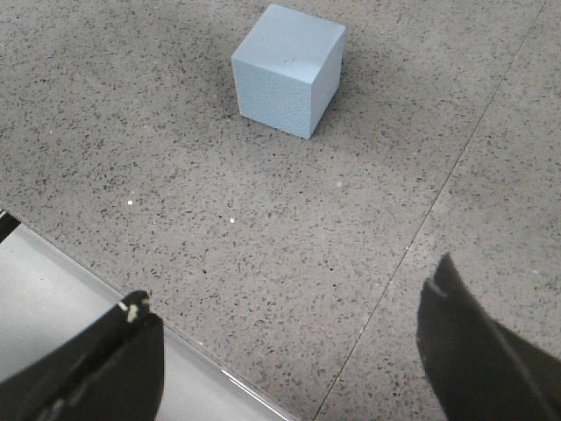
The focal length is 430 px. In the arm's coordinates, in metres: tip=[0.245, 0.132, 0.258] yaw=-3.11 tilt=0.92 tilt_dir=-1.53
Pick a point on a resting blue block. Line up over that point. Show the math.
Resting blue block: at (288, 69)
Going straight down, the gripper lands at: (295, 399)
Offset right in the image ≈ 0.003 m
Offset up in the image ≈ 0.186 m
Image right, in the arm's axes = (cos(yaw), sin(yaw)) = (cos(-3.11), sin(-3.11)) = (-1.000, -0.032)
Image up, in the arm's axes = (-sin(yaw), cos(yaw)) = (0.032, -1.000)
Move = offset right × image right + offset up × image up = 0.003 × (-1.000, -0.032) + 0.186 × (0.032, -1.000) = (0.003, -0.186) m
New position = tip + move = (0.245, 0.132) + (0.003, -0.186) = (0.248, -0.054) m
Distance to move = √(0.003² + (-0.186)²) = 0.186 m
Lined up before the move (within 0.02 m)? 0.186 ≥ 0.02, so no
